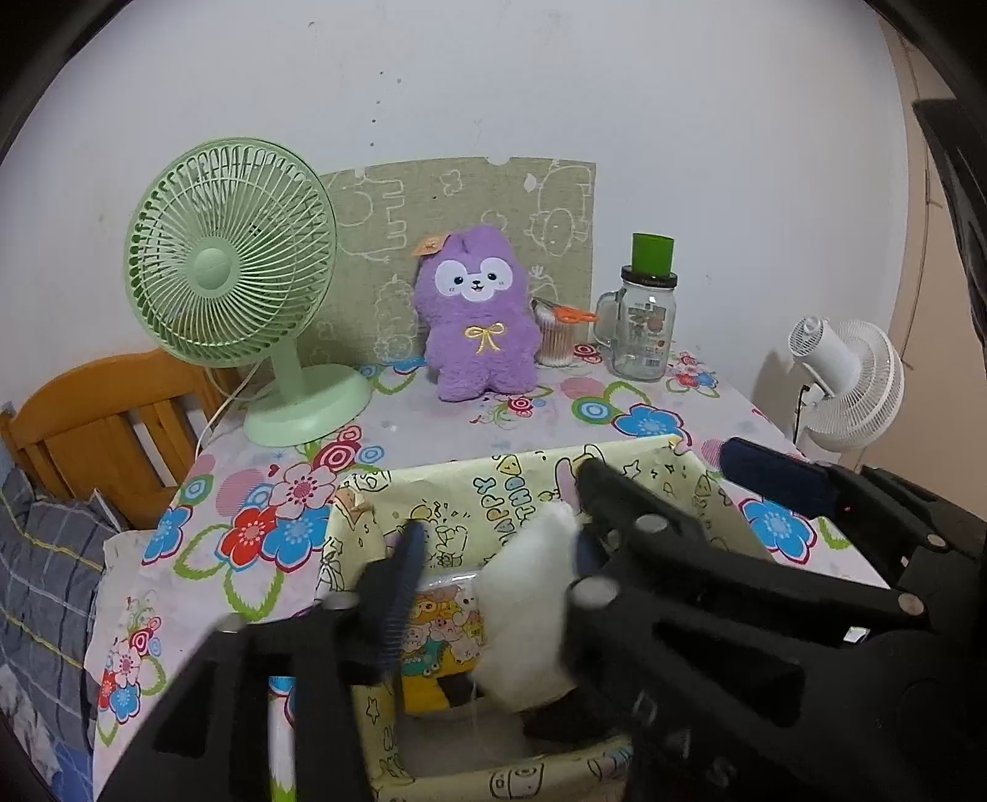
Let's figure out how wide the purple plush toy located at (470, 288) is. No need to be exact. approx. 12 cm
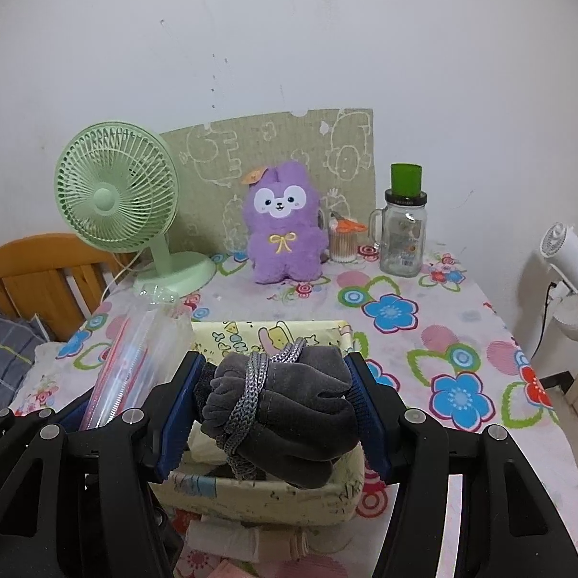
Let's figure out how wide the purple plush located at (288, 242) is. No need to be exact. approx. 12 cm
